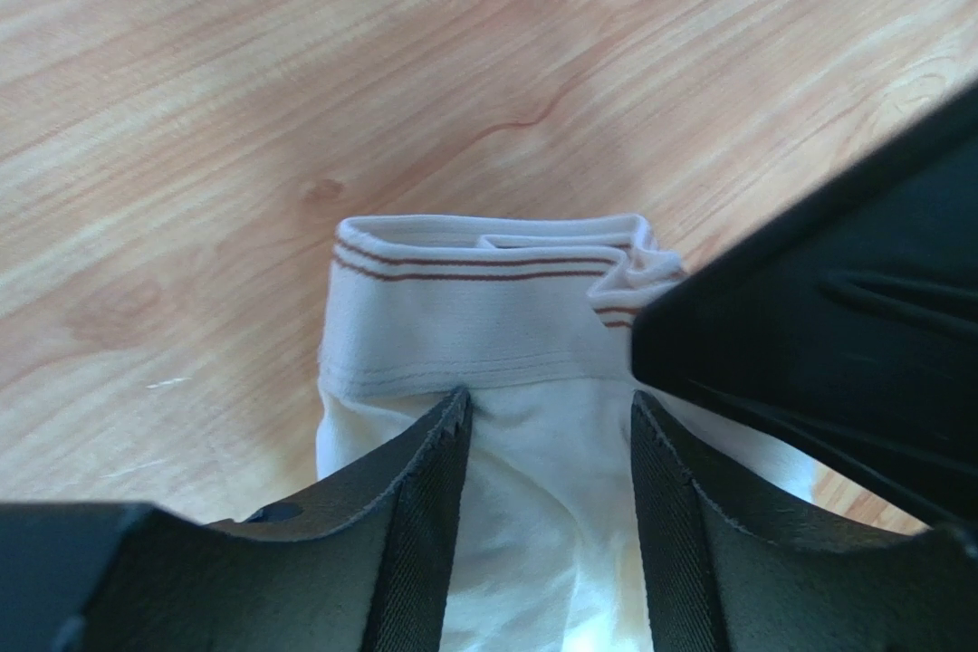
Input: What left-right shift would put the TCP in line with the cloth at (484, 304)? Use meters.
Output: 0.016 m to the left
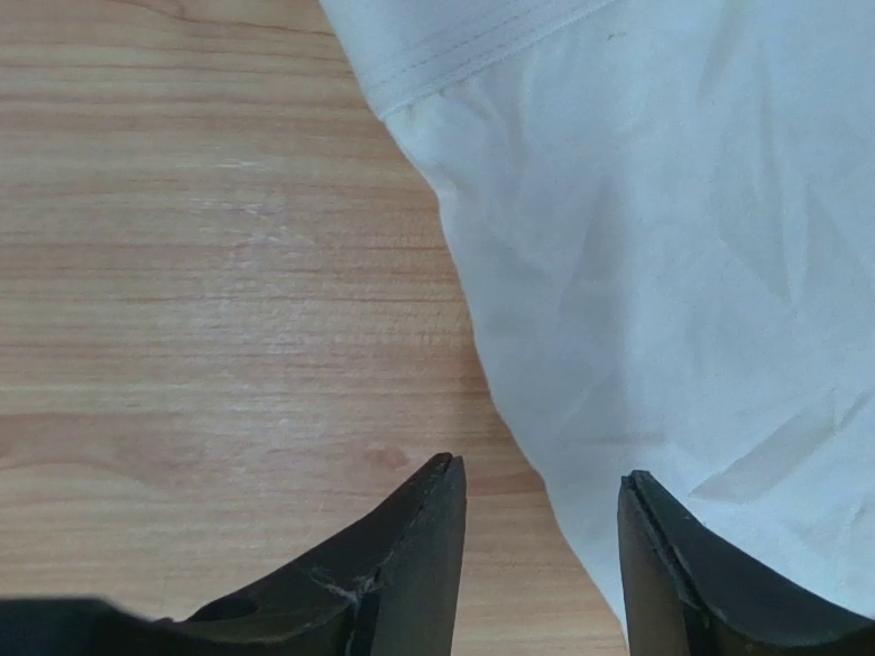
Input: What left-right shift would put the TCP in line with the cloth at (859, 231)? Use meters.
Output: 0.068 m to the right
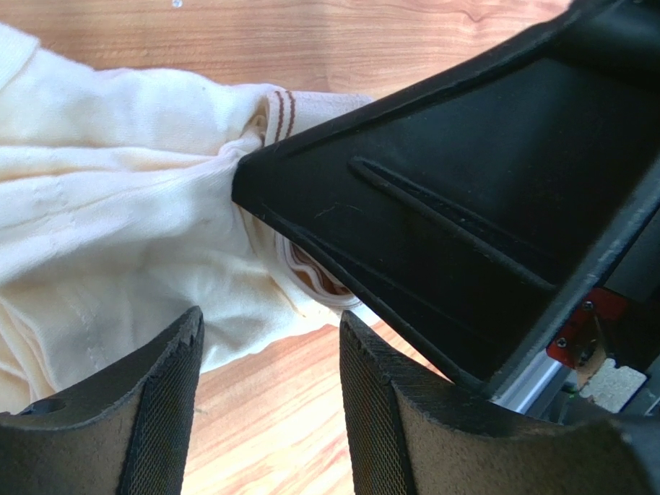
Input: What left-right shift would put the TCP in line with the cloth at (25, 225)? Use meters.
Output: 0.053 m to the left
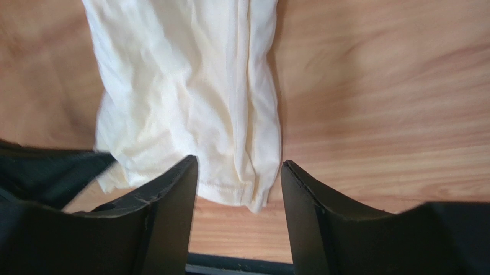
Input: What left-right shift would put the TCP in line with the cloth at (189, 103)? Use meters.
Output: 0.046 m to the left
